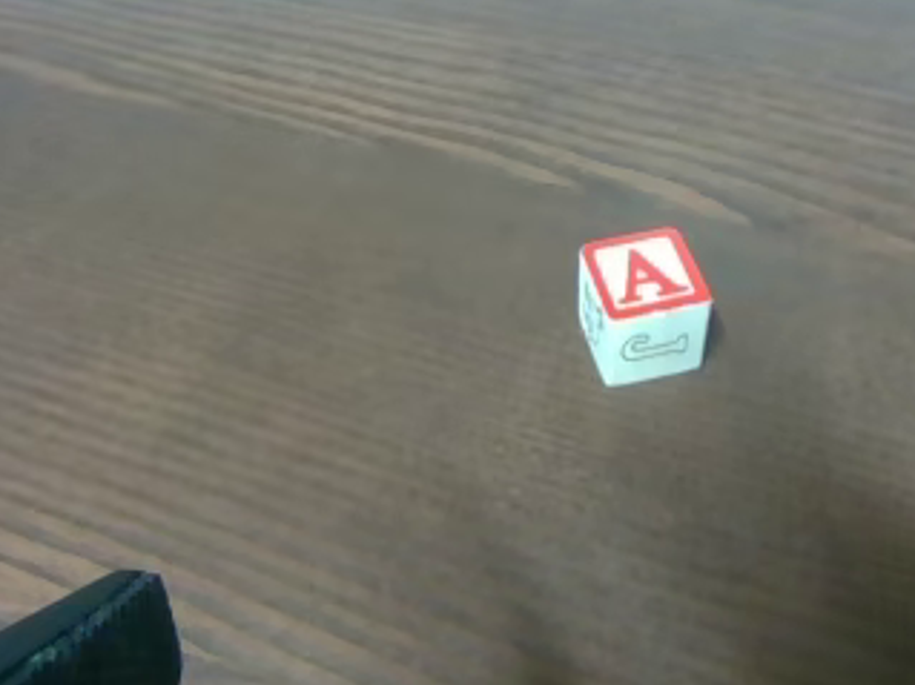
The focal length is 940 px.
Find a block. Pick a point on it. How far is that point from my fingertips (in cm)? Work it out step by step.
Where the fingertips would meet: at (583, 626), depth ≈ 9.5 cm
Block: at (646, 296), depth ≈ 25.2 cm
Forward = object depth − fingertip depth = 25.2 − 9.5 = 15.7 cm
Right of the fingertips ≈ 1.5 cm
Down from the fingertips ≈ -3.4 cm
Straight-line distance = √(forward² + right² + down²) = √(15.7² + 1.5² + (-3.4)²) = 16.1 cm
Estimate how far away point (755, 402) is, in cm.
26.6
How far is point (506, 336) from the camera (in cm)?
28.0
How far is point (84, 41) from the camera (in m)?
0.376
